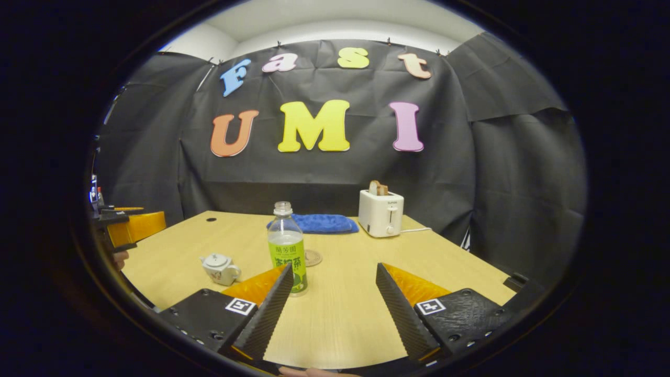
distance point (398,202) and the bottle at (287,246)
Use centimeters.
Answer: 40.3 centimeters.
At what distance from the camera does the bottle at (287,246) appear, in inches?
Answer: 9.5 inches.
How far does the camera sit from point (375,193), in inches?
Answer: 24.4 inches.
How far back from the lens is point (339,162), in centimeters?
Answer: 76.2 centimeters.
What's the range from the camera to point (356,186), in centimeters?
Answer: 76.8 centimeters.
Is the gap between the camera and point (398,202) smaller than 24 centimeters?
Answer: No.
